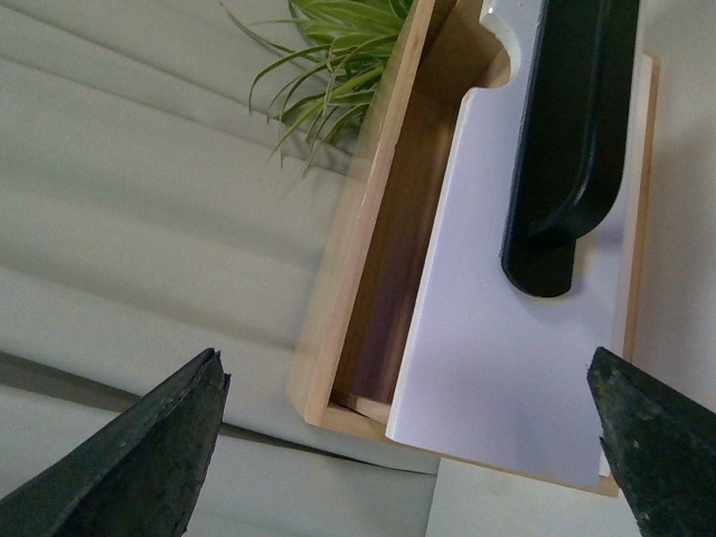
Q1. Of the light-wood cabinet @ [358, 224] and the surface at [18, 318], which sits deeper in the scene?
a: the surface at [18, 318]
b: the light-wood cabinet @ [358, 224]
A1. a

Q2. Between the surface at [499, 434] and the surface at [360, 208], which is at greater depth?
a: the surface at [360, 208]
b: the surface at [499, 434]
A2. a

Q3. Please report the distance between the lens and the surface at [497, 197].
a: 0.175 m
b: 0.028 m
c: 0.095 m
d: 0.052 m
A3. a

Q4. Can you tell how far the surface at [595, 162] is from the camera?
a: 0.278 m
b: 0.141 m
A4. b

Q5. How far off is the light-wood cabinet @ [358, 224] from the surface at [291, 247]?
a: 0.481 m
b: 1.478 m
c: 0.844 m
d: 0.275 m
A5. d

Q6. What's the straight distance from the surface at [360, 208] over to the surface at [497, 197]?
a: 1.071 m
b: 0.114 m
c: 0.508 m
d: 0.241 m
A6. b

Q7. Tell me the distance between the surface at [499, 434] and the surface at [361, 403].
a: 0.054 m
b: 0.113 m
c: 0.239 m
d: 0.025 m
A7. b

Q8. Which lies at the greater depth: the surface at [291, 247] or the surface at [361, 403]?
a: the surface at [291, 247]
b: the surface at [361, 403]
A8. a

